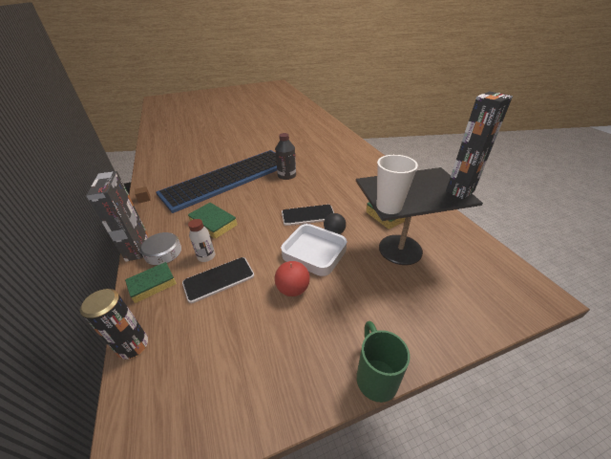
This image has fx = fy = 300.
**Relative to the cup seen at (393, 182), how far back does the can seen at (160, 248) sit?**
approx. 0.196 m

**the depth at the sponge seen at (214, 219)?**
approx. 0.774 m

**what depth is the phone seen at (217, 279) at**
approx. 0.641 m

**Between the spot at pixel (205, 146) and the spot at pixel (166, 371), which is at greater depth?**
the spot at pixel (205, 146)

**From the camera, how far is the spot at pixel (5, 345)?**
approx. 0.735 m

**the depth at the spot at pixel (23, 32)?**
approx. 1.232 m

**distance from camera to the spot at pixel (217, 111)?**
approx. 1.518 m

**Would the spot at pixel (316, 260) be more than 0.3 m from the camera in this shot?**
yes

